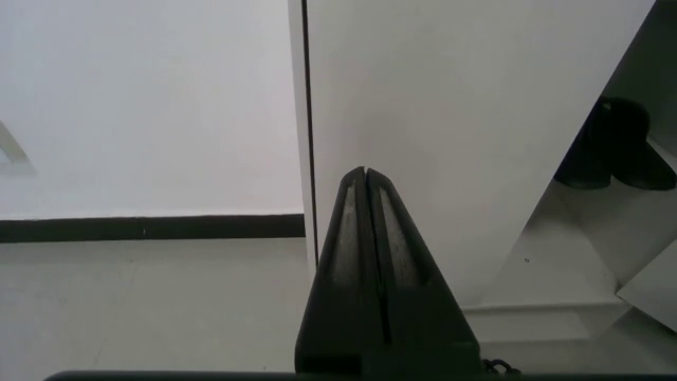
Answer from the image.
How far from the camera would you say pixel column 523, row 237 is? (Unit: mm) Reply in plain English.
In this image, the depth of pixel column 523, row 237 is roughly 571mm.
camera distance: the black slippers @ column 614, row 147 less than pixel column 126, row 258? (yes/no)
yes
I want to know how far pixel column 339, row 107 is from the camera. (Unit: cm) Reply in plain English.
The camera is separated from pixel column 339, row 107 by 24.8cm.
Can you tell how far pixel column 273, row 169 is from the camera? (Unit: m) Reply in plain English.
From the viewpoint of this photo, pixel column 273, row 169 is 0.615m away.
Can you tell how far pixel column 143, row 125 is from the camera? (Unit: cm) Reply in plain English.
The estimated depth of pixel column 143, row 125 from the camera is 55.1cm.
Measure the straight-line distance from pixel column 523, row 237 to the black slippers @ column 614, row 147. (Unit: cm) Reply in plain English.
A string stretched from pixel column 523, row 237 to the black slippers @ column 614, row 147 would measure 20.2cm.
